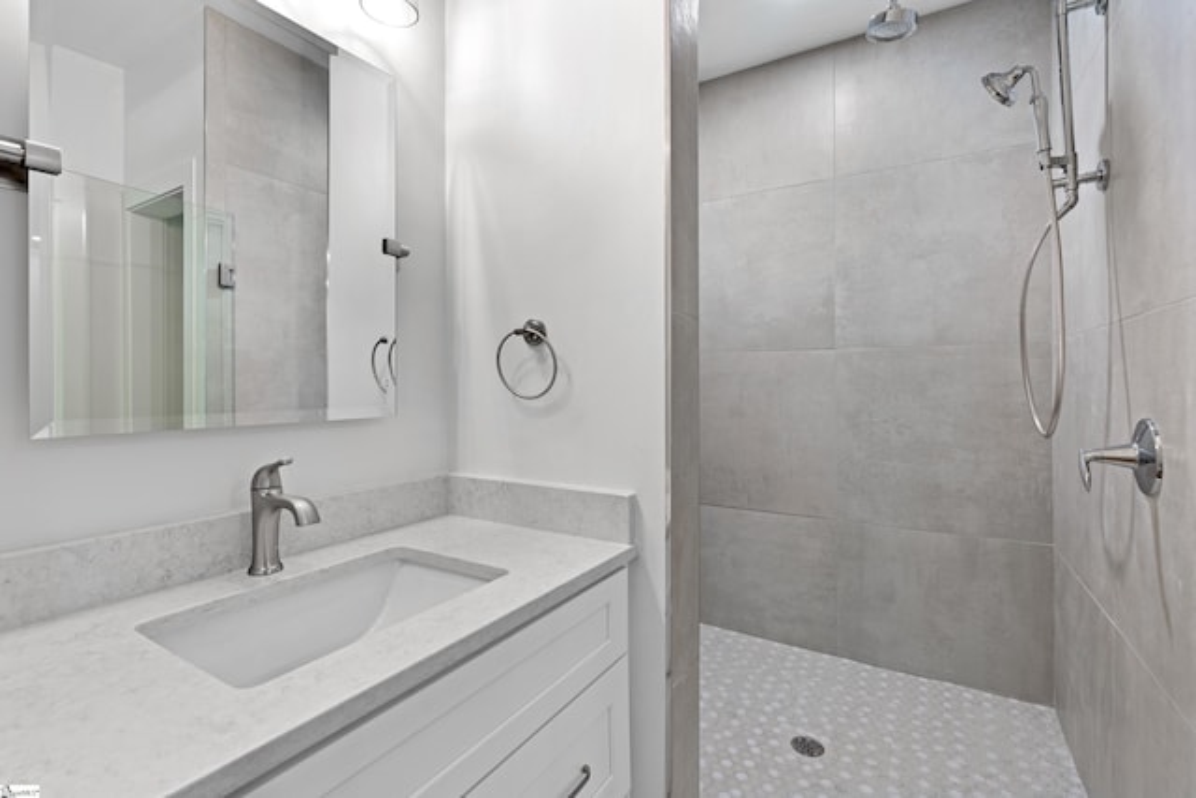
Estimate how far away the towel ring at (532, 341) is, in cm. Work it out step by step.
Endpoints: (529, 319), (529, 401)
Real size ≈ 19.6 cm
Size in the image = 401 - 319 = 82 px
Focal length ≈ 560 px
Depth = focal length · real size / size in the image = 560 · 19.6 / 82 = 133.9 cm
